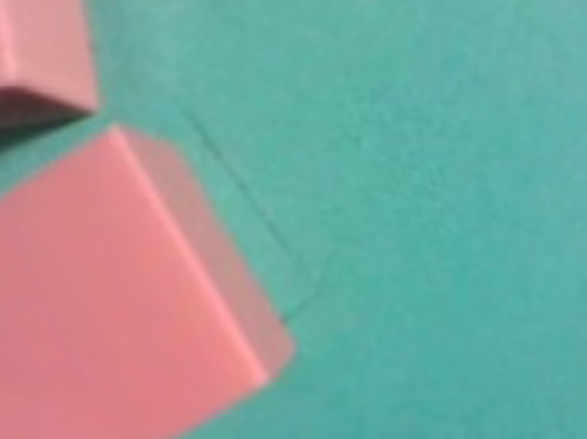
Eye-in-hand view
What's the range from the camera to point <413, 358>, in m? 0.14m
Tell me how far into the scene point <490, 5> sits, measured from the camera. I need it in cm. 14cm
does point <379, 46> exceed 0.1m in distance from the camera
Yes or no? Yes
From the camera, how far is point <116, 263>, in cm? 11cm
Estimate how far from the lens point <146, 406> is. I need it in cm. 11cm
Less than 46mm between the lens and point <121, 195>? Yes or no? No
